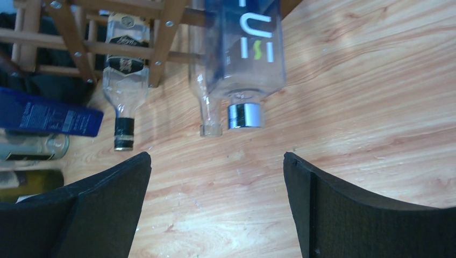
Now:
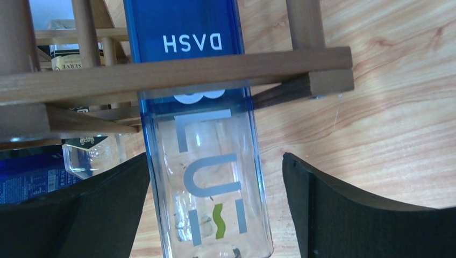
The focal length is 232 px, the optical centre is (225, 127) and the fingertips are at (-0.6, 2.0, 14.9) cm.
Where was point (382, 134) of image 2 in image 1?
[351, 73]
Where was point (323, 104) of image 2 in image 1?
[312, 56]
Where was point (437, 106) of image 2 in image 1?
[385, 53]
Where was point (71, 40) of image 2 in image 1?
out of view
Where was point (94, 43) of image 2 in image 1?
out of view
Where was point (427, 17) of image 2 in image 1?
[379, 1]
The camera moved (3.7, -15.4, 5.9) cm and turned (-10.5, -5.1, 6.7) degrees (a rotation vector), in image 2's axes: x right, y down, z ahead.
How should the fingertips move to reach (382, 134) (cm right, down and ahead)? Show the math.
In image 1: (351, 73)
Lens distortion: small
Corrected for the turn = (351, 73) rotated by (10.5, 5.1, -6.7) degrees = (379, 3)
Disparity in y = 3 - 134 = -131 px
Pixels from centre = 3 - 127 = -124 px
Depth = (focal length * move down - pixels from centre * move ahead) / disparity = (232 * (-15.4) - (-124) * 5.9) / (-131) = (-3572.8 - (-731.6)) / (-131) = -2841.2 / (-131) = 21.7 cm
Right of the camera = (x - centre x) * depth / focal length = (382 - 225) * 21.7 / 232 = 14.7 cm
Down from the camera = (y - centre y) * depth / focal length = (134 - 127) * 21.7 / 232 = 0.7 cm
From the fingertips = (right, down, depth) - fingertips = (14.7, 0.7, 21.7) - (-0.6, 2.0, 14.9) = (15.3, -1.3, 6.8) cm
Between the fingers? no
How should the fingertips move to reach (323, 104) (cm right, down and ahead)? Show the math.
In image 1: (312, 56)
Lens distortion: small
Corrected for the turn = (312, 56) rotated by (10.5, 5.1, -6.7) degrees = (332, -10)
Disparity in y = -10 - 104 = -114 px
Pixels from centre = -10 - 127 = -137 px
Depth = (focal length * move down - pixels from centre * move ahead) / disparity = (232 * (-15.4) - (-137) * 5.9) / (-114) = (-3572.8 - (-808.3)) / (-114) = -2764.5 / (-114) = 24.2 cm
Right of the camera = (x - centre x) * depth / focal length = (323 - 225) * 24.2 / 232 = 10.2 cm
Down from the camera = (y - centre y) * depth / focal length = (104 - 127) * 24.2 / 232 = -2.4 cm
From the fingertips = (right, down, depth) - fingertips = (10.2, -2.4, 24.2) - (-0.6, 2.0, 14.9) = (10.8, -4.4, 9.3) cm
Between the fingers? no
